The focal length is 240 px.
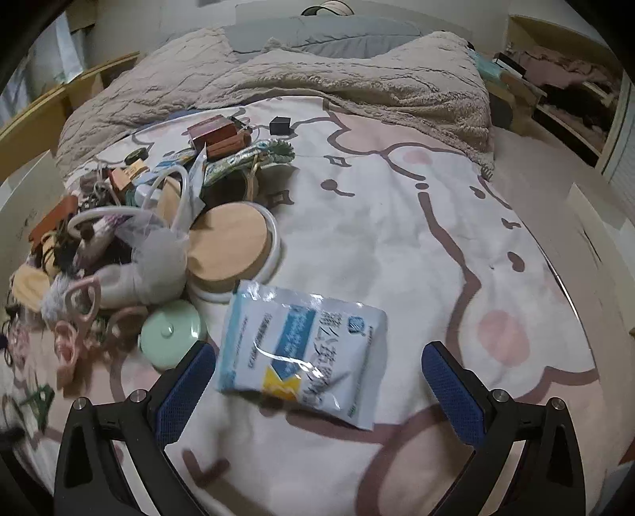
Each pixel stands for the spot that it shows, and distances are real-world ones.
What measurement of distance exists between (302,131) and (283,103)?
11.0 cm

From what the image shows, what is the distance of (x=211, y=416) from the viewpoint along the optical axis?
4.26 inches

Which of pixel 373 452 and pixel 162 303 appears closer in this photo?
pixel 373 452

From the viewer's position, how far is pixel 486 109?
27.3 cm

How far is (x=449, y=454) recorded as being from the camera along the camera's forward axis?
0.294 feet

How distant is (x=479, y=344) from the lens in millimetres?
127

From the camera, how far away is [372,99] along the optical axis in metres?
0.335

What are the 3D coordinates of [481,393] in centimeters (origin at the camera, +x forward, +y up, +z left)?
(6.4, -4.2, -5.6)

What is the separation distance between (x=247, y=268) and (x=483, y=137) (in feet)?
1.364

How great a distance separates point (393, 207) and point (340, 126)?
203 mm

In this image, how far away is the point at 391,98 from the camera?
1.050ft

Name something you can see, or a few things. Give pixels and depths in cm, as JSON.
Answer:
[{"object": "white packet", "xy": [302, 349], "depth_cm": 12.0}]

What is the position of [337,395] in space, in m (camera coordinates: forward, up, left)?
(0.111, -0.060, -0.009)

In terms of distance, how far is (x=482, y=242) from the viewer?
181 mm

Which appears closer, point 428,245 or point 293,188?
point 428,245

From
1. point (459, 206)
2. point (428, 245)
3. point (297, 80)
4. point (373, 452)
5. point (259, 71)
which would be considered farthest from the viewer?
point (259, 71)

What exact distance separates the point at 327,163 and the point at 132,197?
0.211 m

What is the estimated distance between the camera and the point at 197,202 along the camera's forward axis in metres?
0.155
